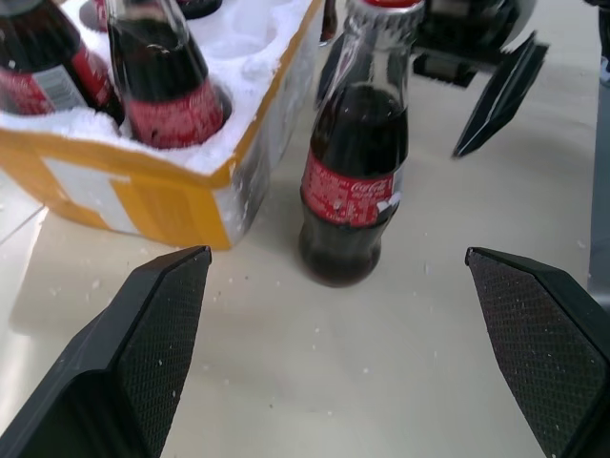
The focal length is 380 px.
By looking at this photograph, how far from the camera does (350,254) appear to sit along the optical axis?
0.758 feet

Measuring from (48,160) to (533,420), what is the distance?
244 millimetres

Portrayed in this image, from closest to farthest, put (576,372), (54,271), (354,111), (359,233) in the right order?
1. (576,372)
2. (354,111)
3. (359,233)
4. (54,271)

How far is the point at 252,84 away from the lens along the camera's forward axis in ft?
0.752

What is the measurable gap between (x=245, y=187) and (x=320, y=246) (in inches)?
2.32

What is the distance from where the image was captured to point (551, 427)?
0.222 feet

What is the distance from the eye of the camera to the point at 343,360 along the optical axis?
0.231 meters

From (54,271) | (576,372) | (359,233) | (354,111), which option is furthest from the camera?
(54,271)

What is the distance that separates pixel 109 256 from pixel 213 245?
77 millimetres

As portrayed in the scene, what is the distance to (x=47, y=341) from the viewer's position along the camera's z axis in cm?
23.5

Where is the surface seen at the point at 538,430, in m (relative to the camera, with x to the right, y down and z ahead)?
(0.045, 0.038, 0.071)

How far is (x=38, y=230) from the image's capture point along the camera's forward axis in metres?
0.278

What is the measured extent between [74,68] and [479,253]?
0.230 m

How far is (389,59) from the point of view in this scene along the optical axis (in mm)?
146

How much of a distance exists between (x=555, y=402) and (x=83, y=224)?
30.0 centimetres

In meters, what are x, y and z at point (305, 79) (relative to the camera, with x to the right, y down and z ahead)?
(0.000, -0.134, 0.332)

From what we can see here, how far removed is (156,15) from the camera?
0.170 m

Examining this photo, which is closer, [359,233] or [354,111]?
[354,111]

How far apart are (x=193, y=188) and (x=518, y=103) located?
16.3 centimetres

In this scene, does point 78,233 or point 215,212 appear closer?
point 215,212

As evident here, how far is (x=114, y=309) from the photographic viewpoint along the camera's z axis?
0.066m

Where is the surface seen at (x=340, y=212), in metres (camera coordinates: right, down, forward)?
(0.018, -0.010, 0.194)

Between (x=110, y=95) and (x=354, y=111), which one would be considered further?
(x=110, y=95)
